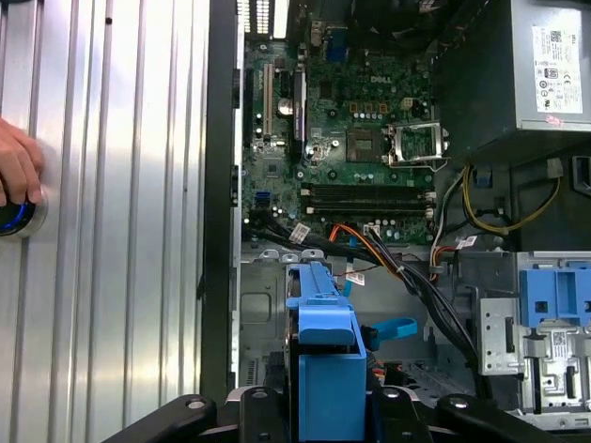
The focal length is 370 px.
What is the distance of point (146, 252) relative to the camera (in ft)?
1.428

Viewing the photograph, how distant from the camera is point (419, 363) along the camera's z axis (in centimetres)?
44.6

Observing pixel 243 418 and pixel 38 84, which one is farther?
pixel 38 84

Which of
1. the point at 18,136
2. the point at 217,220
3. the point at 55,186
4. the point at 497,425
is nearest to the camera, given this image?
the point at 497,425

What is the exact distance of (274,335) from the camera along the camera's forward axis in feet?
1.427

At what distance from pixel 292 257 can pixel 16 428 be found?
383mm

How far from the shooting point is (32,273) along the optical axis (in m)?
0.421

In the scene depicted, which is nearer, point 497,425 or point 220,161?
point 497,425

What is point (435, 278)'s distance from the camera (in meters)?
0.416

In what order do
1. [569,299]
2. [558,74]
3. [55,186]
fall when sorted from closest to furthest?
[569,299] < [558,74] < [55,186]

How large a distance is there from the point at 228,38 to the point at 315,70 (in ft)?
0.623

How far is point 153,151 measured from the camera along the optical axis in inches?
17.58

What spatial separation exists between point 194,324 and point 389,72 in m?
0.385

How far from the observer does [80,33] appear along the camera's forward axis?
1.482ft

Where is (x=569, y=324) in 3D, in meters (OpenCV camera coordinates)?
(0.225, 0.084, 0.301)

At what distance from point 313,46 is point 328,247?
24.0cm

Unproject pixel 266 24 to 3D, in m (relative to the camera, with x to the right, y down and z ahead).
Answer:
(-0.033, -0.223, 0.423)

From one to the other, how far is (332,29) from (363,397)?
414 millimetres

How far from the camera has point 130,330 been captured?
42.6cm

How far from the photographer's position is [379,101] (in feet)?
1.495

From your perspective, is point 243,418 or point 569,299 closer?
point 243,418

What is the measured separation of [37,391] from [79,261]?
151 mm

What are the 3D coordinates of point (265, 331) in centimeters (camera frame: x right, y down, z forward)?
(-3.5, 12.9, 43.4)
